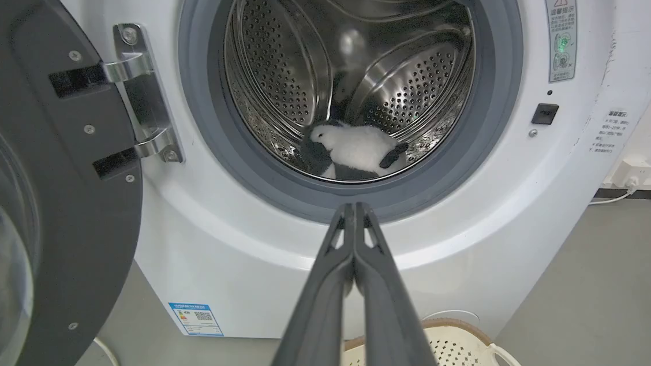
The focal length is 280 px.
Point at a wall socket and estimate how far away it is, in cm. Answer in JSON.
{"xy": [633, 167], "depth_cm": 90.2}
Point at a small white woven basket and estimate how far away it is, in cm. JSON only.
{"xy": [467, 353], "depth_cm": 45.9}
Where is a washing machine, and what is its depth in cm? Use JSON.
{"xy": [164, 90], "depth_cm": 28.0}
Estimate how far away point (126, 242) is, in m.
0.288
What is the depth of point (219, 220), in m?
0.380
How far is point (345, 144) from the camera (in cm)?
53.4
